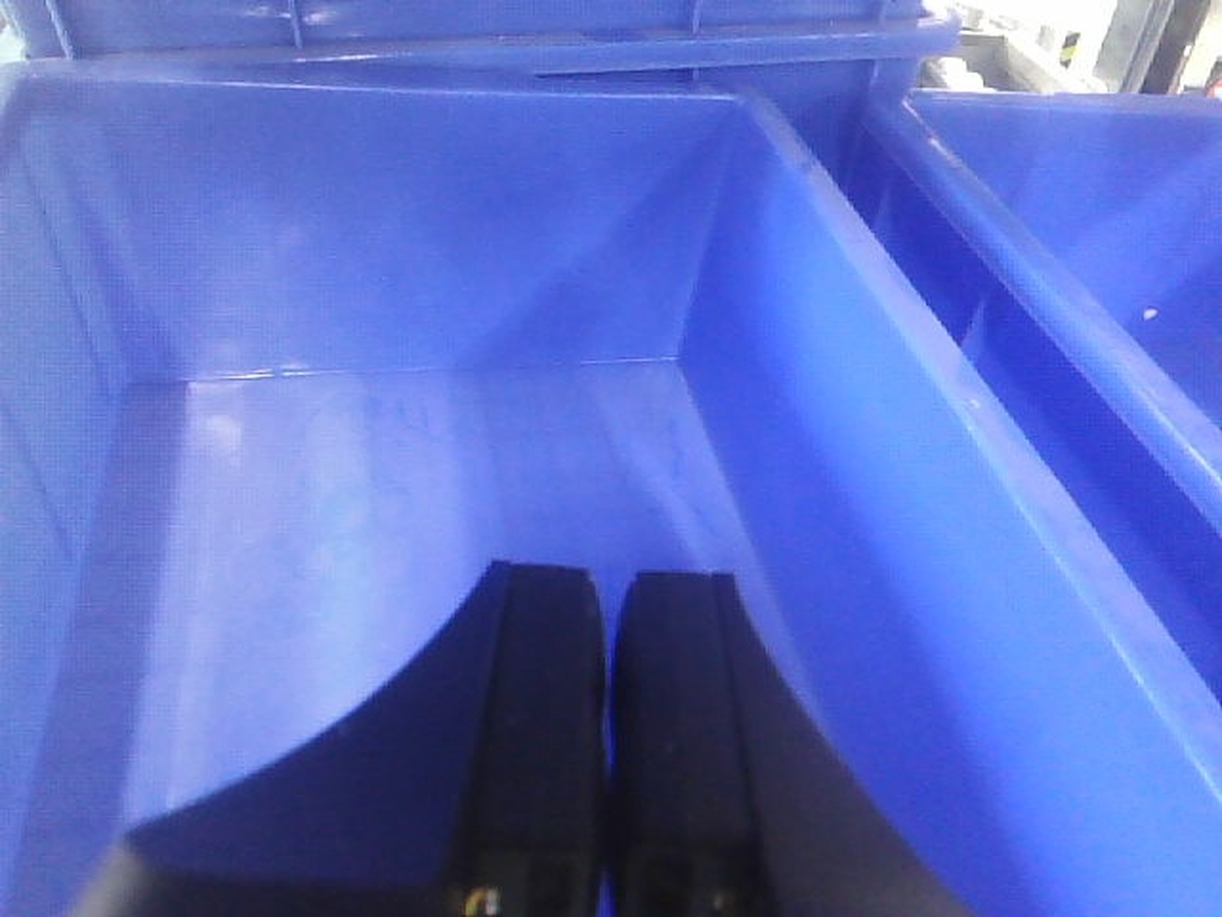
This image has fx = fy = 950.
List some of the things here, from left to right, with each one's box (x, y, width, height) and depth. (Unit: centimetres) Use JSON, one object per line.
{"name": "blue plastic bin", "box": [0, 65, 1222, 852], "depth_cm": 51.2}
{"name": "blue plastic bin", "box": [859, 94, 363, 599], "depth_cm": 58.1}

